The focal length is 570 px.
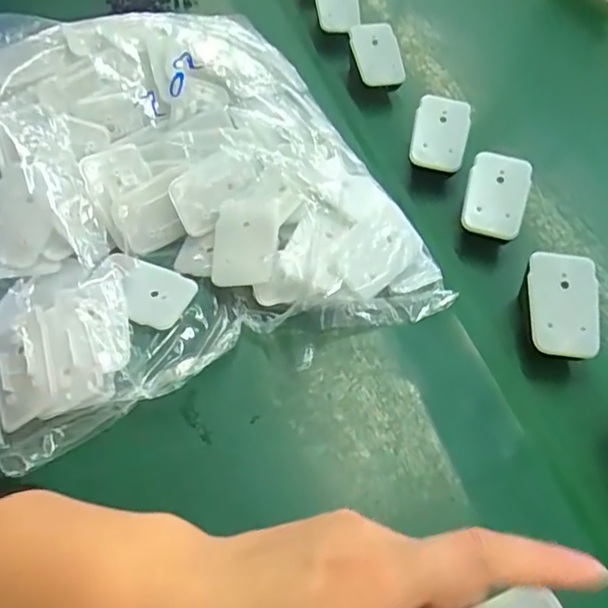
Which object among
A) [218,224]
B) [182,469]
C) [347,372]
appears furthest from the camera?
[218,224]

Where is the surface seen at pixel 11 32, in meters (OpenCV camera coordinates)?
(-0.202, -0.188, 0.397)

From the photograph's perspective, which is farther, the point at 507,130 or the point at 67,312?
the point at 507,130

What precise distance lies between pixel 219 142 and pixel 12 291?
16.4 cm

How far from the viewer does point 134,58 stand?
40.5cm

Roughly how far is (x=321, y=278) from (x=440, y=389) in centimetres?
9.7

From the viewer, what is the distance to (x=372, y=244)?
1.223 feet

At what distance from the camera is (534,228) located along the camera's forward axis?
429 millimetres

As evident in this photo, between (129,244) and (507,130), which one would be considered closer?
(129,244)

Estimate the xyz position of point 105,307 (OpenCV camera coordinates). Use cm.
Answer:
(-11.8, 0.2, 34.0)

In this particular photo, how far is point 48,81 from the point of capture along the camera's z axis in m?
0.406

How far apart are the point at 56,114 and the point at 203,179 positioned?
4.37 inches

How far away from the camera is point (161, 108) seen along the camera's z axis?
1.336 ft

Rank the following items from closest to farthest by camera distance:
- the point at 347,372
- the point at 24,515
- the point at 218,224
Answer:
the point at 24,515, the point at 347,372, the point at 218,224

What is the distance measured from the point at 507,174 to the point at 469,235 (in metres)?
0.050

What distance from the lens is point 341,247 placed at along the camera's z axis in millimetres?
363

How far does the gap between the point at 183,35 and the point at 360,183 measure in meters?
0.169

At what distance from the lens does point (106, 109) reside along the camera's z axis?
1.317 ft

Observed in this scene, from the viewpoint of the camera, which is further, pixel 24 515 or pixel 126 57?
pixel 126 57

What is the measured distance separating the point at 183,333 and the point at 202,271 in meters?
0.047

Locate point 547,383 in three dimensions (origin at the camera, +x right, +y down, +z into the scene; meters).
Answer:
(0.157, 0.051, 0.369)

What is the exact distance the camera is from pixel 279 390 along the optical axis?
1.138 ft

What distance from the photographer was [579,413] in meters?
0.359
